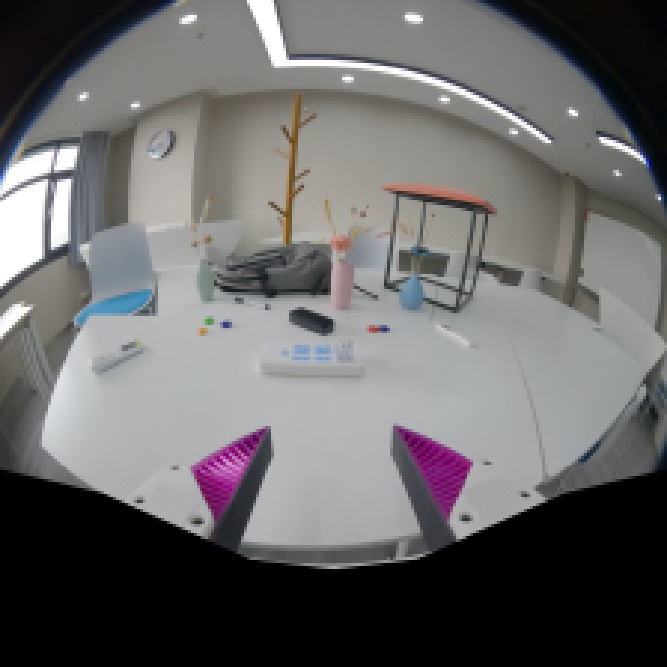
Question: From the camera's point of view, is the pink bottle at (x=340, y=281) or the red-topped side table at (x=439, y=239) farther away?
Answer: The red-topped side table

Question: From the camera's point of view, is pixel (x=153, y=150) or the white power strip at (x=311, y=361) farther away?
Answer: Pixel (x=153, y=150)

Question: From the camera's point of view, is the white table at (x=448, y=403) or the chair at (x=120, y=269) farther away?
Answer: The chair

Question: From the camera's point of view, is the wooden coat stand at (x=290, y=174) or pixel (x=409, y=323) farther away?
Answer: The wooden coat stand at (x=290, y=174)

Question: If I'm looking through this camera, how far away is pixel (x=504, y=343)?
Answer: 72.6 centimetres

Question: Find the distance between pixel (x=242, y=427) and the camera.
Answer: 38.1 centimetres

